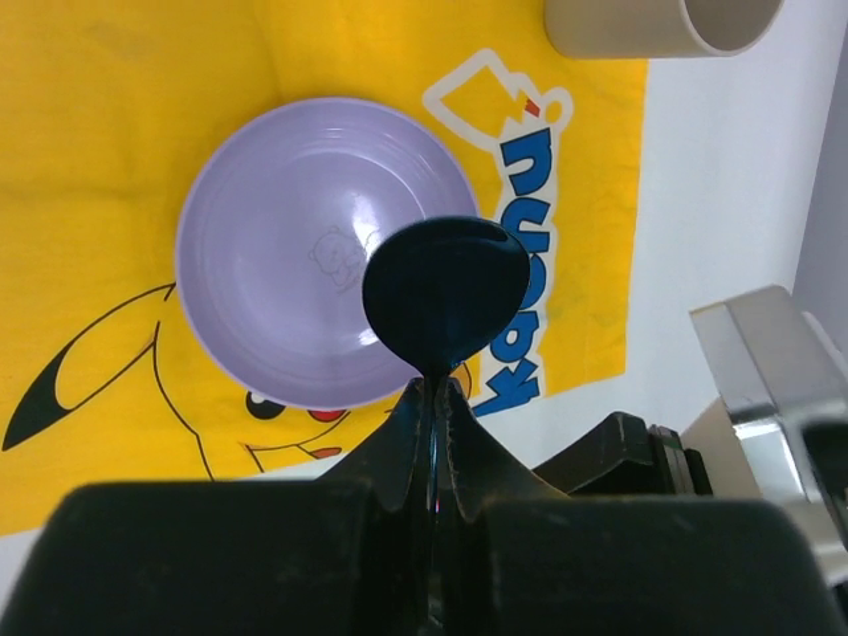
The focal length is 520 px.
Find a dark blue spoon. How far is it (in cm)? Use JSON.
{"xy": [444, 292], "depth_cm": 12.9}
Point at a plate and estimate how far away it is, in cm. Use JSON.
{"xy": [286, 265], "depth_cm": 33.4}
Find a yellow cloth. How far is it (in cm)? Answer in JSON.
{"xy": [121, 159], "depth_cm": 28.2}
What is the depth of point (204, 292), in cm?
30.6
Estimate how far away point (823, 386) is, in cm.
10.9
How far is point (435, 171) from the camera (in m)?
0.345
